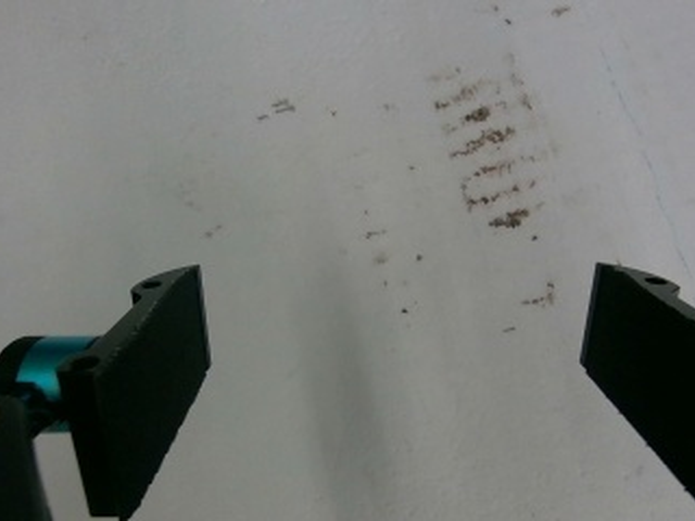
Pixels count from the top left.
Input: What's the depth to the spot at pixel (596, 229)?
Output: About 19 centimetres from the camera.
Input: Which is the more distant of the spot at pixel (604, 309) and the spot at pixel (528, 159)?
Output: The spot at pixel (528, 159) is further.
Input: Say whether the spot at pixel (498, 44) is located less than 35 centimetres from the camera that shot this. Write 1 for yes and 0 for no.
Output: 1
Input: What's the distance from my viewpoint to the spot at pixel (344, 116)?
Output: Its depth is about 19 centimetres.
